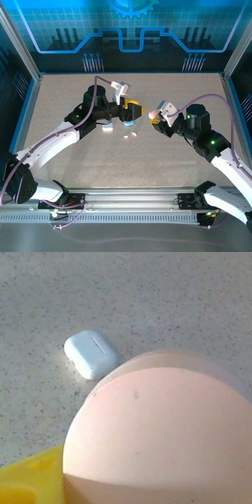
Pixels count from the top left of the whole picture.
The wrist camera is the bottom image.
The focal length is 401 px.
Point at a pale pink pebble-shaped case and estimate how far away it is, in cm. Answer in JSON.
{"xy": [169, 452], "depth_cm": 7.0}
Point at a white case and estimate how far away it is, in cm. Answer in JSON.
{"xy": [91, 354], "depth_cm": 42.7}
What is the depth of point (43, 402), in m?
0.40
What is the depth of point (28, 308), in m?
0.48
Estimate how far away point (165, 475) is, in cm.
7.0
